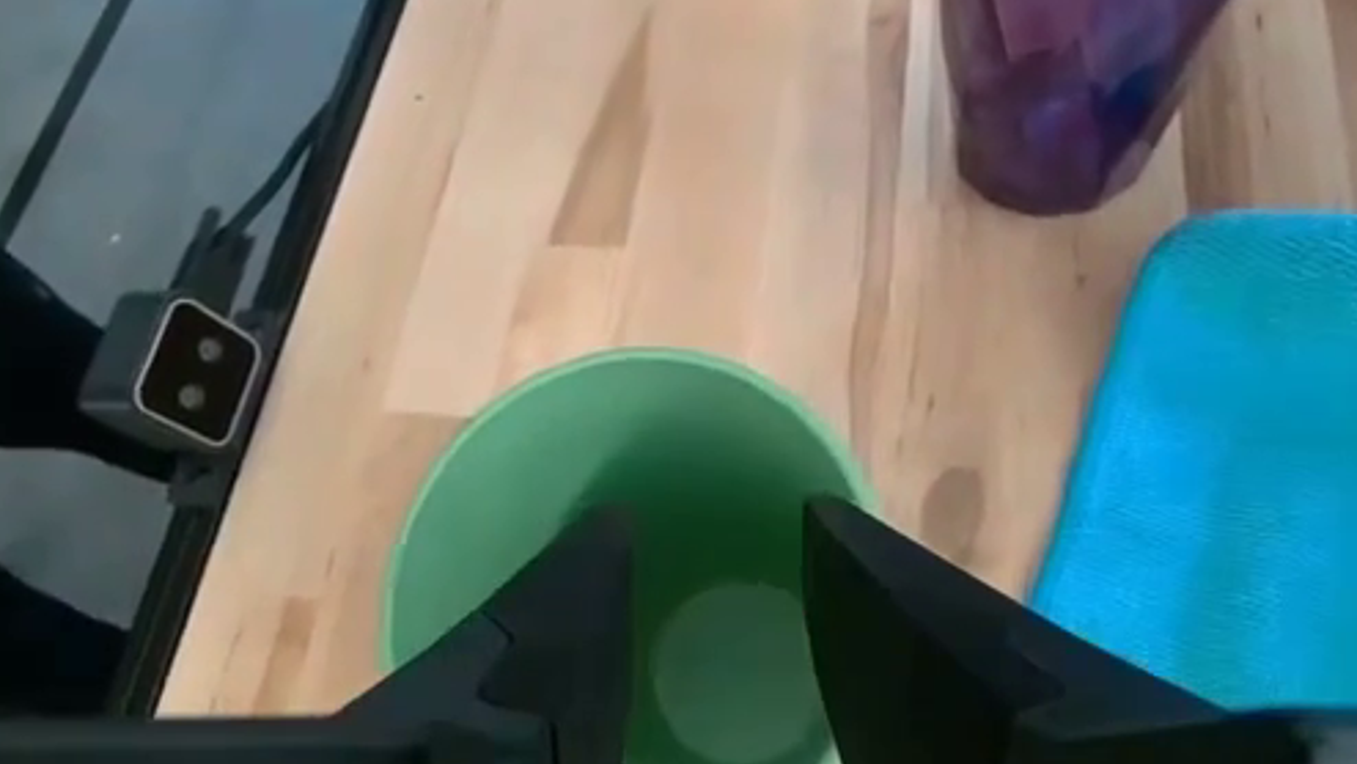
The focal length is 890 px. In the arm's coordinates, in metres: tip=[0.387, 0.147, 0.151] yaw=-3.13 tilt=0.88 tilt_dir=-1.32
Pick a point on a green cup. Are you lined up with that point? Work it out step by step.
Green cup: pixel (660, 432)
Going straight down, the gripper lands at: (839, 706)
Gap right in the image: about -0.024 m
Gap up in the image: about 0.041 m
Image right, in the arm's axes = (cos(yaw), sin(yaw)) = (cos(-3.13), sin(-3.13)) = (-1.000, -0.012)
Image up, in the arm's axes = (-sin(yaw), cos(yaw)) = (0.012, -1.000)
Move = gap right * image right + gap up * image up = -0.024 * (-1.000, -0.012) + 0.041 * (0.012, -1.000) = (0.024, -0.041) m
Goal = tip + move = (0.387, 0.147) + (0.024, -0.041) = (0.411, 0.106) m
Distance to move = sqrt(0.024^2 + (-0.041)^2) = 0.048 m
Lined up (within 0.02 m)? 0.048 >= 0.02, so no
